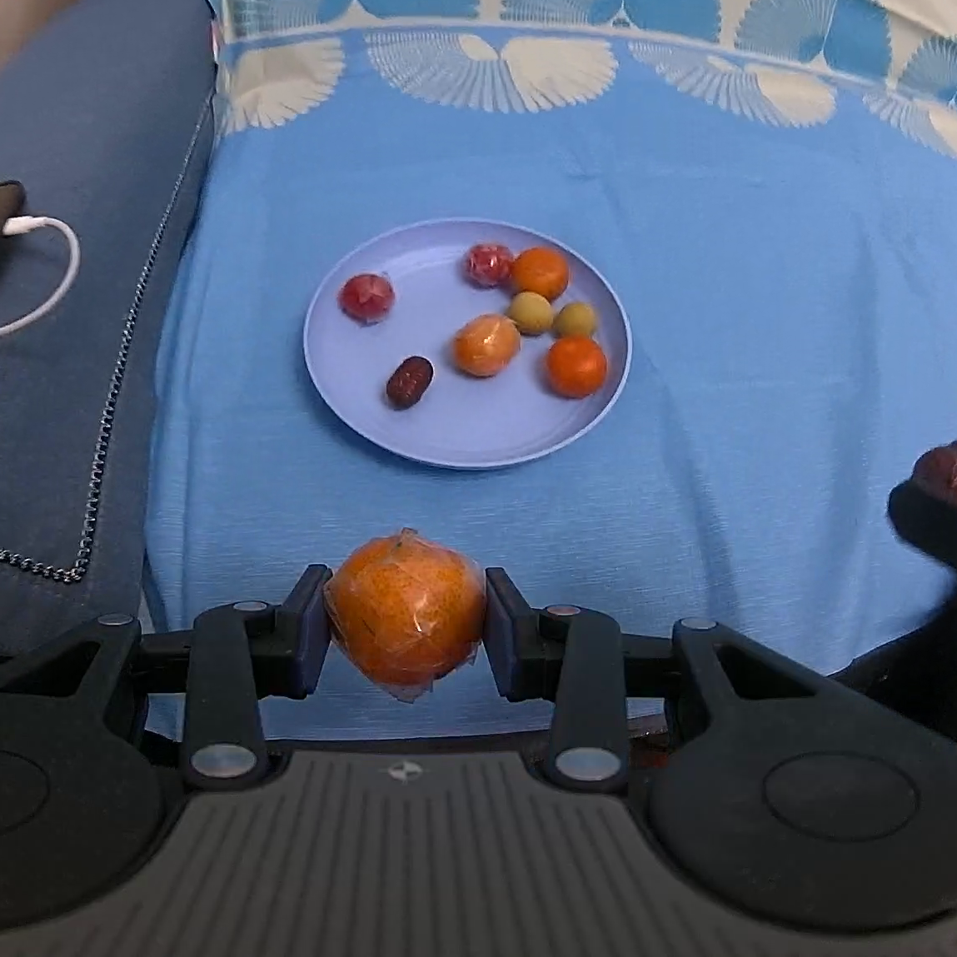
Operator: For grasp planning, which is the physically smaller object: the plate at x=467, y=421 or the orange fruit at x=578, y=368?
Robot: orange fruit
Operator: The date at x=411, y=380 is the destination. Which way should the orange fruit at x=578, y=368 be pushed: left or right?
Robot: left
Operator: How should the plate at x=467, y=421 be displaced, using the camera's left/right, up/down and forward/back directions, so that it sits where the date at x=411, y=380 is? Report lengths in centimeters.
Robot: left: 3.2, up: 2.3, back: 0.2
